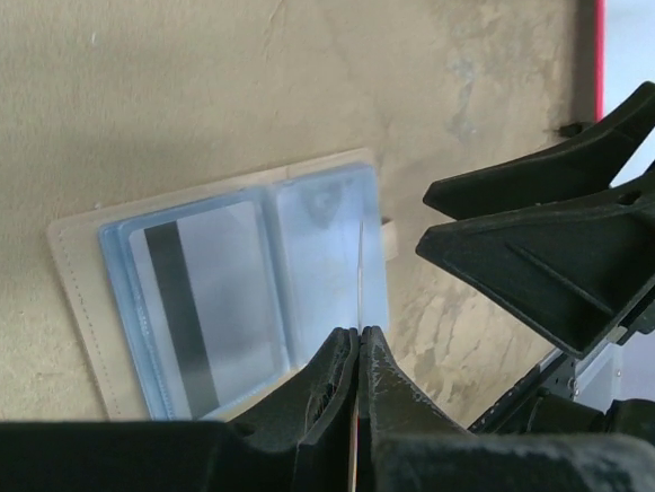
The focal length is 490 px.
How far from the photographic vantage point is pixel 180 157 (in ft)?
0.662

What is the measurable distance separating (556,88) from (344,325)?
307 millimetres

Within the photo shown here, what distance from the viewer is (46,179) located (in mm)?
173

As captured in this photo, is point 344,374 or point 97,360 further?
point 97,360

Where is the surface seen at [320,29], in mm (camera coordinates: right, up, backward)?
(-3, 104, -238)

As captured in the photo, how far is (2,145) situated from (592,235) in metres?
0.202

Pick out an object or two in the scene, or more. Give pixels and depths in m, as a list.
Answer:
- card holder (319, 235): 0.240 m

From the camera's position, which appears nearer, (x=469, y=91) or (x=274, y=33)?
(x=274, y=33)

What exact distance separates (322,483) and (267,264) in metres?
0.170

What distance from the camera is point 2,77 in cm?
16.2

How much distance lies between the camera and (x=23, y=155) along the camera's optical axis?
168 millimetres

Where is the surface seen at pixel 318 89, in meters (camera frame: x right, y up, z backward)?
(-0.004, 0.076, -0.241)

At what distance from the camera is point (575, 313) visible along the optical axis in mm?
184

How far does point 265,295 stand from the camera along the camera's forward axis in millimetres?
228

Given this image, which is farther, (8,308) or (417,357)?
(417,357)

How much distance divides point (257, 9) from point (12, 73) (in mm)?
97

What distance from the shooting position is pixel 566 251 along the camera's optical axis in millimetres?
177

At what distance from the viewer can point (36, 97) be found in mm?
168
